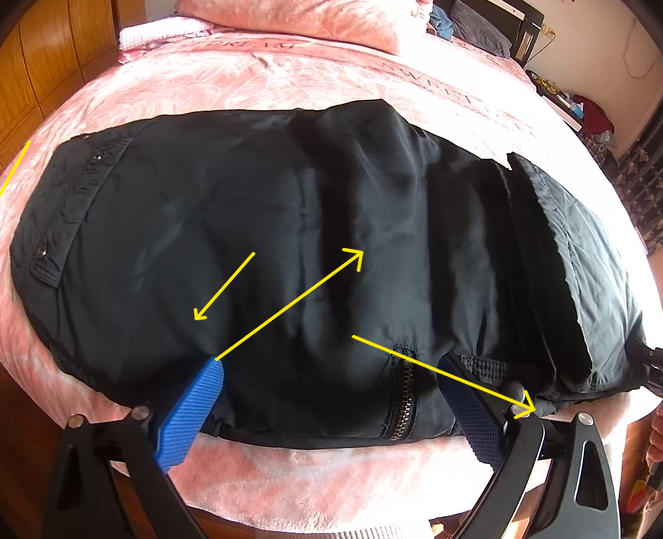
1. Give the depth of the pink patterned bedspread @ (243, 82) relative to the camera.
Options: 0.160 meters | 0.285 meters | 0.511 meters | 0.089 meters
0.285 meters
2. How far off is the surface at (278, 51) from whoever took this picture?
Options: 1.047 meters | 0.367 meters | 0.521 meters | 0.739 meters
0.367 meters
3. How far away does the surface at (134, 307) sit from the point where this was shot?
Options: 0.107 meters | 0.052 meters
0.107 meters
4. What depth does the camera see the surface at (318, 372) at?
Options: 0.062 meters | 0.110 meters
0.110 meters
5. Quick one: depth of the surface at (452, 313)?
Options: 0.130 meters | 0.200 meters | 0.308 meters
0.130 meters
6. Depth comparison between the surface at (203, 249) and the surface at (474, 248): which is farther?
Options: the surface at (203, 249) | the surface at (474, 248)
the surface at (474, 248)
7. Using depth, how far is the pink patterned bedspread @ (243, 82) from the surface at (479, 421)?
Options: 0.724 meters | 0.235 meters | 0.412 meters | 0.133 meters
0.412 meters
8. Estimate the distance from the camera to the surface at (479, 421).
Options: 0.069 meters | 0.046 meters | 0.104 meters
0.069 meters
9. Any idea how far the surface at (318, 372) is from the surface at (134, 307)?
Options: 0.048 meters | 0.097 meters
0.097 meters
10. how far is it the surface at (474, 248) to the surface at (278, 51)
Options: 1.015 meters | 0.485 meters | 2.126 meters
0.485 meters
